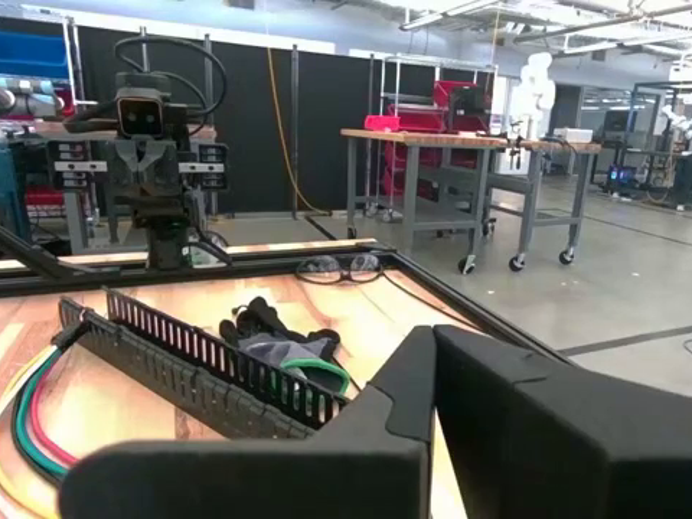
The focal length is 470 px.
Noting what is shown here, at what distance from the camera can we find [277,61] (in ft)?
14.609

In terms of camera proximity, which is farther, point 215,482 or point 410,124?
point 410,124

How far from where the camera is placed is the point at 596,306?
110.56 inches

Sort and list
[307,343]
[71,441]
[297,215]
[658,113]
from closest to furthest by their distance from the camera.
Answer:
[71,441]
[307,343]
[297,215]
[658,113]

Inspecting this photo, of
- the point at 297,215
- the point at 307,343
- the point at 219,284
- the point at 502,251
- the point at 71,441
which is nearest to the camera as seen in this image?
the point at 71,441

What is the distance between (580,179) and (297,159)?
2.661 meters

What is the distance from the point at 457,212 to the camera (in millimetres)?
3647

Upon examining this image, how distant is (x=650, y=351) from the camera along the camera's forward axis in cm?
229.4

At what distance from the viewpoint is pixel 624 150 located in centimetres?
555.1

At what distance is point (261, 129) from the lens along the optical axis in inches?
179.79

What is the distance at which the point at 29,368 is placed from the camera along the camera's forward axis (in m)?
0.474

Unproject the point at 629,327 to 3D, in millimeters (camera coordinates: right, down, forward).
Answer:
(1626, 393, 2530)

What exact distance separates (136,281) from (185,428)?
0.373m

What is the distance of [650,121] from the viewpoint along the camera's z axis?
5.455 m

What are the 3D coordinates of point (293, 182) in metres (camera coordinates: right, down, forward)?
(-0.522, -0.781, 4.788)

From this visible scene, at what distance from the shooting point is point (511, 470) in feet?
0.212

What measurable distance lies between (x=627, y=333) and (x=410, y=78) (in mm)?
3455

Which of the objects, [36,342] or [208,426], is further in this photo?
[36,342]

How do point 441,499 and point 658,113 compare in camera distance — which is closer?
point 441,499

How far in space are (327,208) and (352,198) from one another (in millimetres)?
761

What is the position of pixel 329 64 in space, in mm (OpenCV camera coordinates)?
(-156, -1927, 4621)

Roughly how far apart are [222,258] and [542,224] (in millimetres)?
3180

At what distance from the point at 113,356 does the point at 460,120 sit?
4341 mm
